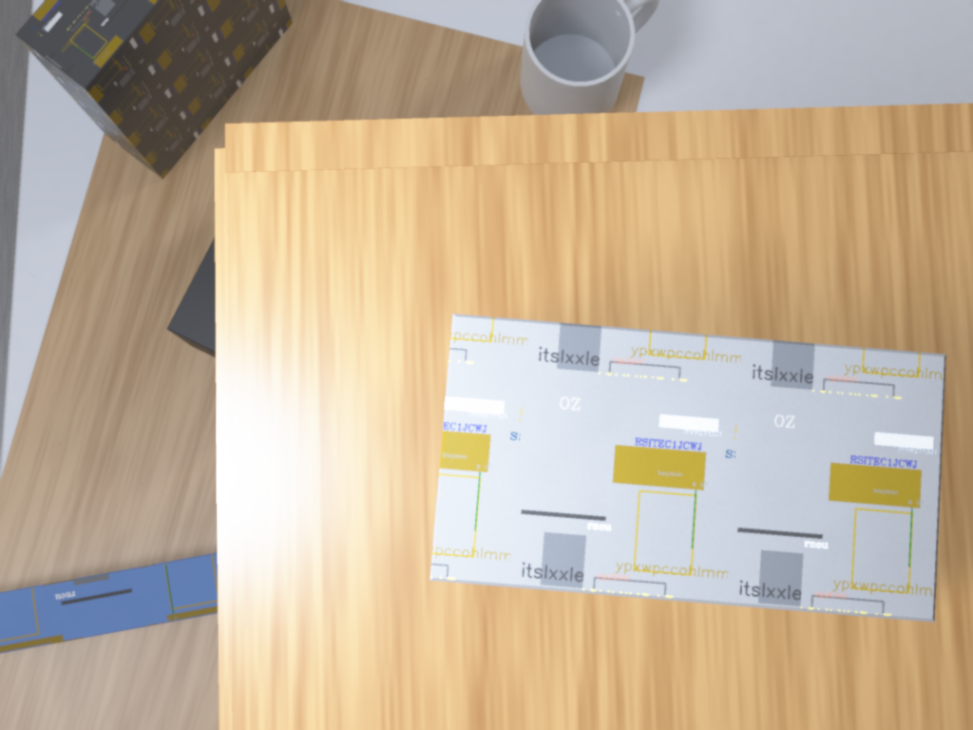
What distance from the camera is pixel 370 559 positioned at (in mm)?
453

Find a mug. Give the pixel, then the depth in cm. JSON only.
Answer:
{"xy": [579, 53], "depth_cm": 111.6}

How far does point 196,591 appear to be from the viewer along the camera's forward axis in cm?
102.8

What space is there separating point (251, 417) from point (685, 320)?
0.140 m

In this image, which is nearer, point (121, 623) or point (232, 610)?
point (232, 610)

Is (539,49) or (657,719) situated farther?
(539,49)

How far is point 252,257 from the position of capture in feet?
1.524

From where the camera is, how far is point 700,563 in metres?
0.378

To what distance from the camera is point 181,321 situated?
100.4cm

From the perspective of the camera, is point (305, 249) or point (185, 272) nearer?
point (305, 249)

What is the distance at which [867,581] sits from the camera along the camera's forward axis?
1.240 feet

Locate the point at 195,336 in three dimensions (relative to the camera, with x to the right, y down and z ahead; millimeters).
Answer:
(-200, -19, 1003)

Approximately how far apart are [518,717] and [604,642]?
1.38 inches

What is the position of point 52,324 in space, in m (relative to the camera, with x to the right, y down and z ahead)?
(-0.324, -0.030, 1.092)

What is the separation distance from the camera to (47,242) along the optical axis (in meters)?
1.101

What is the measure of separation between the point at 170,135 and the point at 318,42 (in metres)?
0.143

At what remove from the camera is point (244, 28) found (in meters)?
1.043

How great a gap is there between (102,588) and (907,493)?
0.761 meters
